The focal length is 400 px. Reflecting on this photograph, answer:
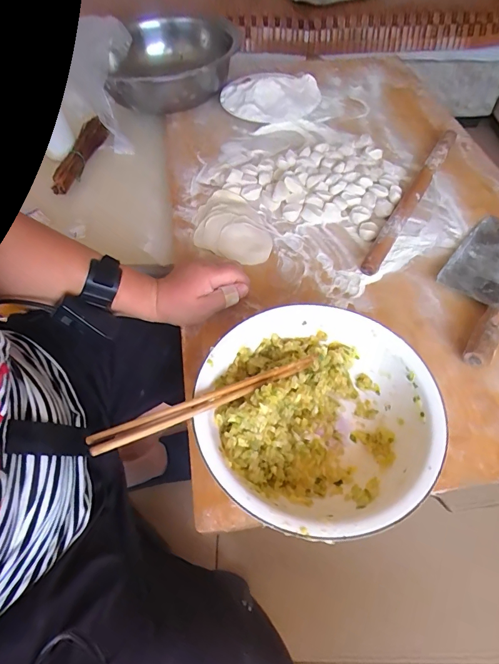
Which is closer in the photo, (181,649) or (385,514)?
(385,514)

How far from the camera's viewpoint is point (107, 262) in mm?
468

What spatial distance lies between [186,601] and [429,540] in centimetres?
61.5

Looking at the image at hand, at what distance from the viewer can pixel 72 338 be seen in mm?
545

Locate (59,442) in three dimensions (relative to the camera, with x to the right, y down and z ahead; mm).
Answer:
(-187, 109, 395)

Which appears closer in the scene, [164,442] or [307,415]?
[307,415]

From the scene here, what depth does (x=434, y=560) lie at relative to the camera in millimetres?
799

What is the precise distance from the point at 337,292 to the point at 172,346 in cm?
24.0

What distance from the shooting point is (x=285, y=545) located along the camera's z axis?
914 millimetres

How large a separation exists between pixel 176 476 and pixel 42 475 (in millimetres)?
470

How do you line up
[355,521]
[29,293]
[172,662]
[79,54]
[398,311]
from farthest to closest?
1. [79,54]
2. [398,311]
3. [29,293]
4. [172,662]
5. [355,521]

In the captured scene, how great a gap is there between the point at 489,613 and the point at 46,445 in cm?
82.6

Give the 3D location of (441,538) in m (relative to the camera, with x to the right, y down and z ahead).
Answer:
(0.385, 0.415, 0.801)

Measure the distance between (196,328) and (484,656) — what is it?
2.551ft

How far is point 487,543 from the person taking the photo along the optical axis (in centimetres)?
75.8

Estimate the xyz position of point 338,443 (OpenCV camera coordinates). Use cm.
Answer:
(9.1, 11.4, 41.0)

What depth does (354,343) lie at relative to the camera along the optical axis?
1.418 feet

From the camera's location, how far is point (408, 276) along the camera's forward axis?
0.549 m

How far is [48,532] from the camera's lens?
0.394 m

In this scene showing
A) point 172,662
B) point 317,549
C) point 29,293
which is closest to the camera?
point 172,662

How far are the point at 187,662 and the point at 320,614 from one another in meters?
0.605

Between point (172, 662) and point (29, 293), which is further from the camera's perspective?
point (29, 293)

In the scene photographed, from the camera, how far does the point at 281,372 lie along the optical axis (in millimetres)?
404
